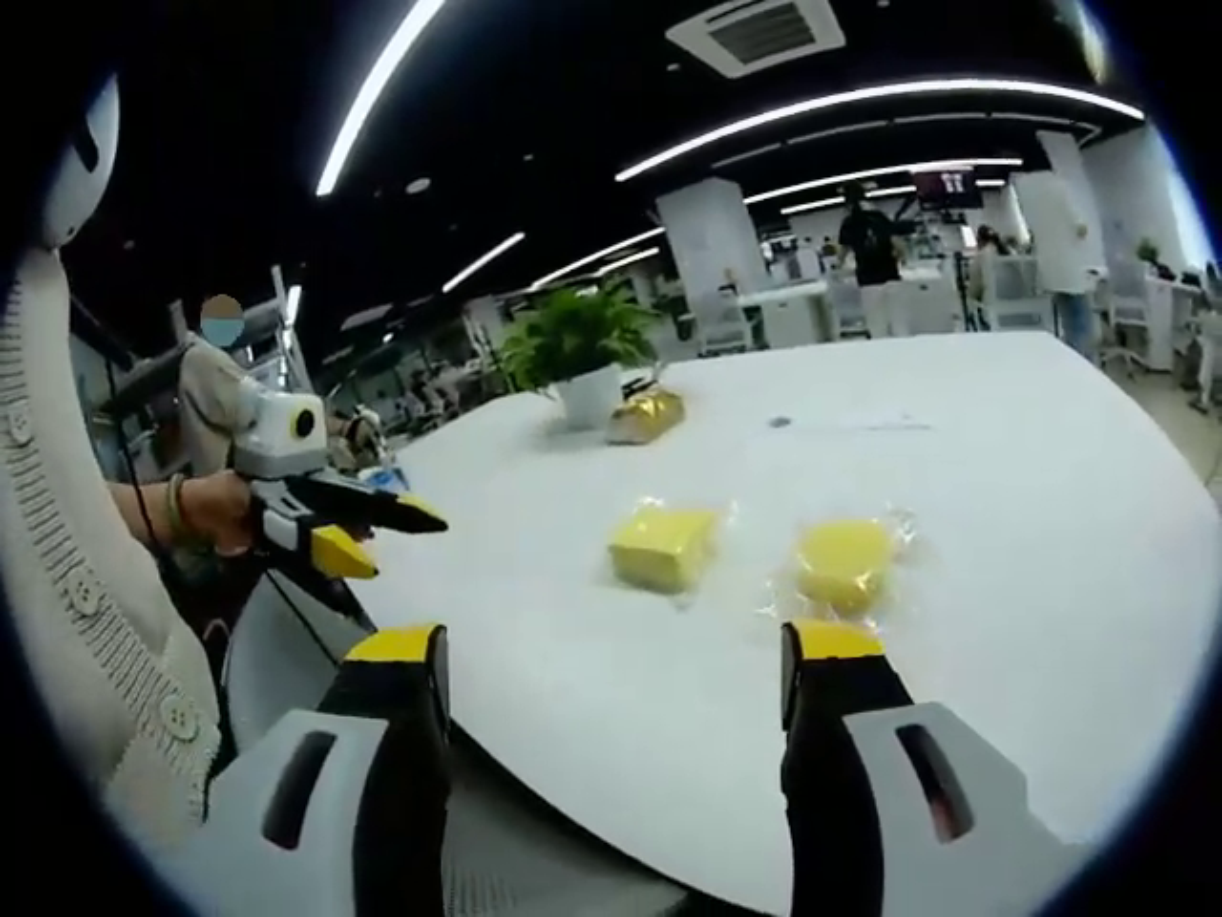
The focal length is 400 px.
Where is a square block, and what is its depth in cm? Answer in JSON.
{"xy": [663, 545], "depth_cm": 35.9}
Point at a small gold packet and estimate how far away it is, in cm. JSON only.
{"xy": [646, 415], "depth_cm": 73.7}
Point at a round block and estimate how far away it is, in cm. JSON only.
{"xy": [848, 562], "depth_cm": 25.4}
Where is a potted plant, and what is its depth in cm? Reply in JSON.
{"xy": [583, 354], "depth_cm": 86.0}
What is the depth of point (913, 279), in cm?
208.8
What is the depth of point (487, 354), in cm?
550.0
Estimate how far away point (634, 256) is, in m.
5.227
